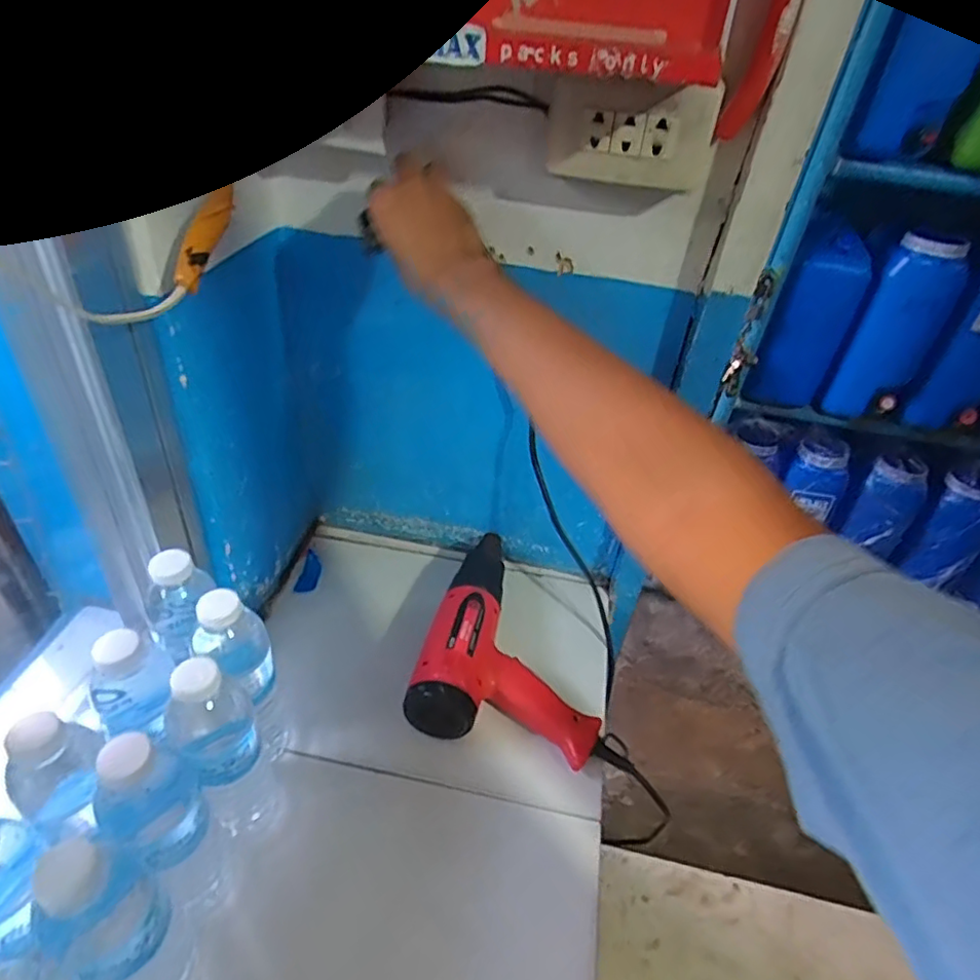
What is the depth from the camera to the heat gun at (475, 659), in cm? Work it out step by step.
Edge pixels: (499, 537), (426, 735)
Actual size parallel to the image plane ~ 23.1 cm
Size in pixels = sqrt((499 - 426)**2 + (735 - 537)**2) = 211 px
Focal length ~ 610 px
Depth = focal length * actual size / size in pixels = 610 * 23.1 / 211 = 66.8 cm
